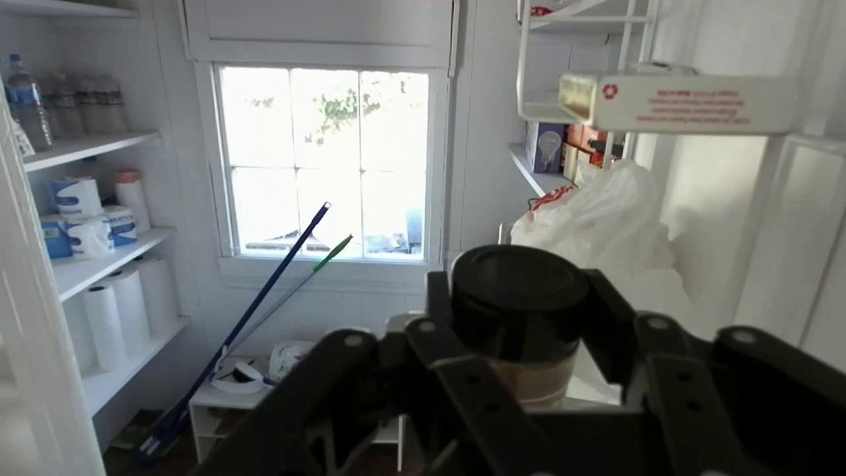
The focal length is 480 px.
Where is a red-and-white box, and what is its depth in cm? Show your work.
Pixel: (638, 103)
Opposite edges: (677, 133), (679, 74)
Size in pixels = √((679 - 677)² + (133 - 74)²) = 59 px
Actual size ≈ 1.9 cm
Distance from the camera = focal length · actual size / size in pixels = 480 · 1.9 / 59 = 15.5 cm
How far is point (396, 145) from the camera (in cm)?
161.2
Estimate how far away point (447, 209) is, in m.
1.666
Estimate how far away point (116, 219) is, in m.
1.612
